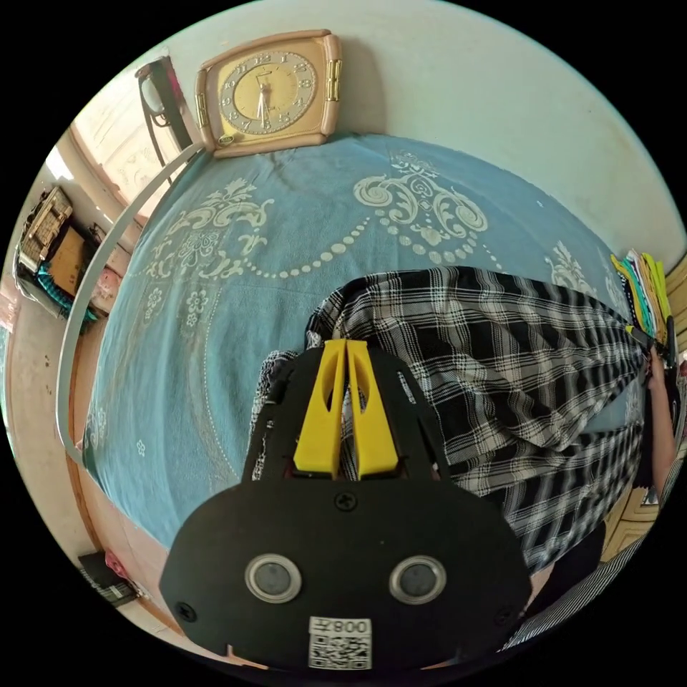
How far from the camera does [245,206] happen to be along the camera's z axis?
28.9cm

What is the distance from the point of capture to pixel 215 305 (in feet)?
0.779

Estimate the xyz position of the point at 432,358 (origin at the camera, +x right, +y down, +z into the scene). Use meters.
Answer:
(0.092, 0.011, 0.201)

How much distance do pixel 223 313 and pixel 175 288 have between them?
0.126m

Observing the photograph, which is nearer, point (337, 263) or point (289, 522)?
point (289, 522)

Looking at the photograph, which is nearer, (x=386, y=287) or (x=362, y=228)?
(x=386, y=287)

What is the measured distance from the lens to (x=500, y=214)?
0.279 meters

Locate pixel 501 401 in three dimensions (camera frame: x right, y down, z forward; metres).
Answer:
(0.182, 0.062, 0.188)

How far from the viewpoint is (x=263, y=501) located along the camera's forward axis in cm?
4.5

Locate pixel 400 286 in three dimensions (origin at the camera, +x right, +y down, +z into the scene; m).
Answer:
(0.063, -0.071, 0.220)

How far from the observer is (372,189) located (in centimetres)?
28.9

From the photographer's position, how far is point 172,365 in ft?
0.701

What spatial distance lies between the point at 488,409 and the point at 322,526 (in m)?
0.227

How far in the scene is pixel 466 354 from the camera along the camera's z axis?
0.642ft

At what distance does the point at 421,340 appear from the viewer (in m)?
0.207

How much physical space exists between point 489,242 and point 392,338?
0.259 m

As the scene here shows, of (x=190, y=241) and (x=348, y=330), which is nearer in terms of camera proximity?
(x=348, y=330)

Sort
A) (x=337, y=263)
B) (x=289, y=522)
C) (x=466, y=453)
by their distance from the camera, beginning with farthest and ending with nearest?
(x=337, y=263)
(x=466, y=453)
(x=289, y=522)

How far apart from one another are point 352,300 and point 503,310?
209mm

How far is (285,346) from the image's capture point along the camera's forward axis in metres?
0.221

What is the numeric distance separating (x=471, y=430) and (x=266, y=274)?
31.7 cm

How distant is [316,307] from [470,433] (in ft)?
0.751

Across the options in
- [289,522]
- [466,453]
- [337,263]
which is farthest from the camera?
[337,263]
